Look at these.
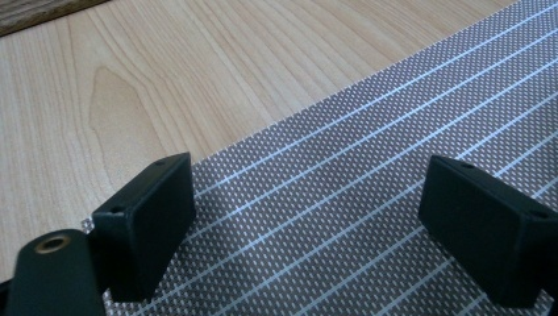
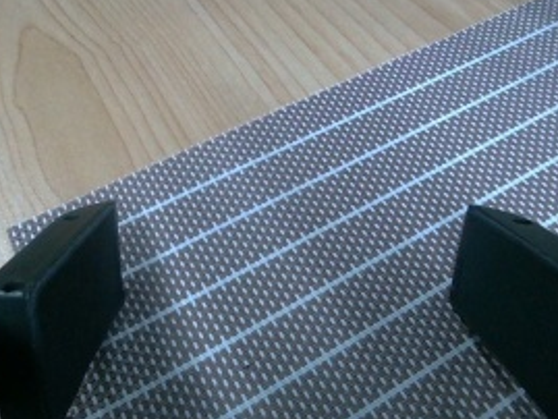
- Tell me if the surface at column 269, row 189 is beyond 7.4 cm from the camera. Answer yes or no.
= Yes.
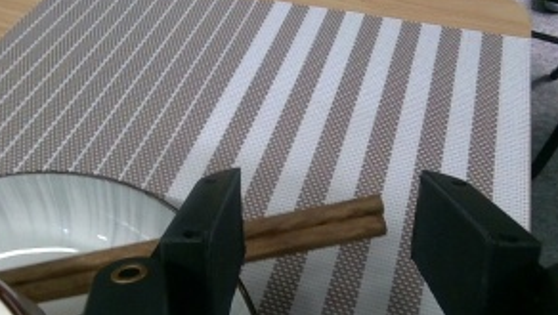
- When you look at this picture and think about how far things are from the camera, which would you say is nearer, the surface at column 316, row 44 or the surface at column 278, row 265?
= surface at column 278, row 265
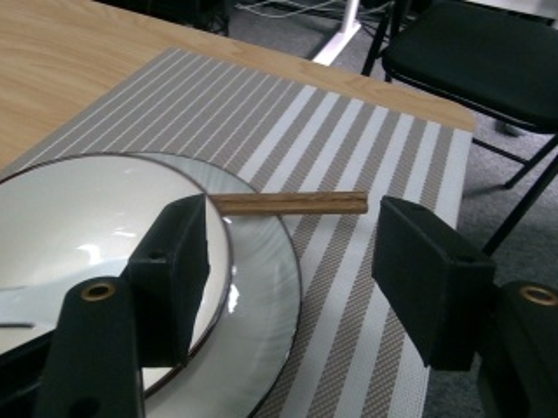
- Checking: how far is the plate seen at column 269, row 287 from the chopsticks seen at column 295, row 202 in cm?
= 4.8
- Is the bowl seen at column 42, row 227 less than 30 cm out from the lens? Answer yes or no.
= Yes.
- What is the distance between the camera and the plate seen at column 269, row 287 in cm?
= 19.8
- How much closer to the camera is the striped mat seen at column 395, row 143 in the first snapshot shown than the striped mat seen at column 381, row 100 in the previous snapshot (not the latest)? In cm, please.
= 9.5
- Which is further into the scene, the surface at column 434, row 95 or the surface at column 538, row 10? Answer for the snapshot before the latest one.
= surface at column 538, row 10
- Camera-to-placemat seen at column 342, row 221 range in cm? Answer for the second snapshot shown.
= 11.4
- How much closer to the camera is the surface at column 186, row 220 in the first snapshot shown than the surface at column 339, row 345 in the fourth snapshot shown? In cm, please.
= 11.3
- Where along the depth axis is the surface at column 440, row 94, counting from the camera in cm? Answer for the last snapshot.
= 75.8
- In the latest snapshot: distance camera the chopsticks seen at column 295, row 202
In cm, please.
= 20.9
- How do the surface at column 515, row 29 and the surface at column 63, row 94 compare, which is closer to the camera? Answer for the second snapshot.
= surface at column 63, row 94
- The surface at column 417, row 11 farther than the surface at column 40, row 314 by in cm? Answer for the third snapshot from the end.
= 9.7
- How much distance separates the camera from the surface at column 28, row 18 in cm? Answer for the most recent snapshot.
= 40.7
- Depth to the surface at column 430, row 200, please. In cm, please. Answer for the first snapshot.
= 8.4
